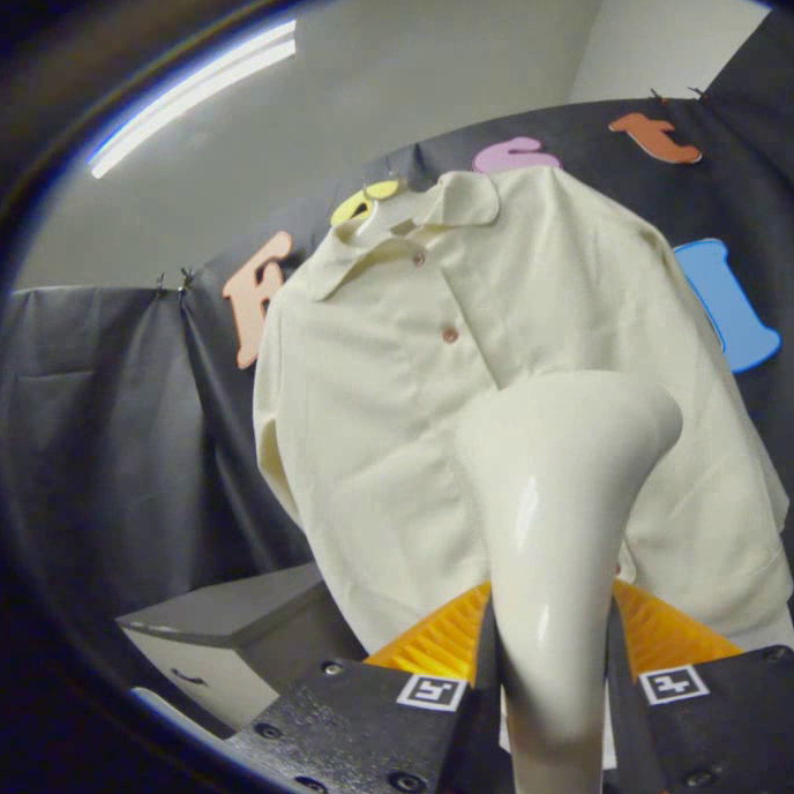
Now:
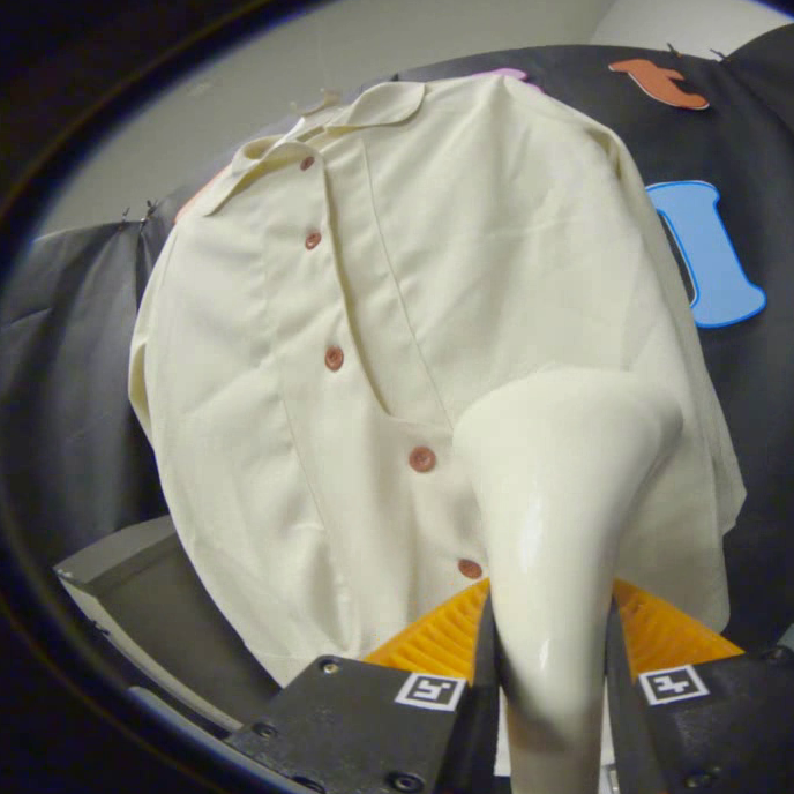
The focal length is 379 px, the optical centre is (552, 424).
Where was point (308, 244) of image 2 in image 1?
[447, 338]
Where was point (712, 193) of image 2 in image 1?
[722, 249]
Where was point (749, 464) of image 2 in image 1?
[789, 480]
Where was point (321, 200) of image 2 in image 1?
[449, 299]
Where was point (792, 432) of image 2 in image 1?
out of view
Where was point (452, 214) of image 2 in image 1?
[562, 315]
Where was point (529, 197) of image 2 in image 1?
[613, 298]
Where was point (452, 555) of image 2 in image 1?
hidden
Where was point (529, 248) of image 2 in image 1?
[623, 340]
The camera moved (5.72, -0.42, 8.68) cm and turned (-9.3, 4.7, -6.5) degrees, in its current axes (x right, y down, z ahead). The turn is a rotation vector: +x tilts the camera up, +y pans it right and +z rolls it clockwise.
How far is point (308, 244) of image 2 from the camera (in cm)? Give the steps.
In image 1: (447, 338)
Lens distortion: too large to triangulate
Estimated depth: about 17.3 cm
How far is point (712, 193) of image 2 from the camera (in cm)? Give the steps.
In image 1: (722, 249)
Lens distortion: too large to triangulate
Estimated depth: about 47.5 cm
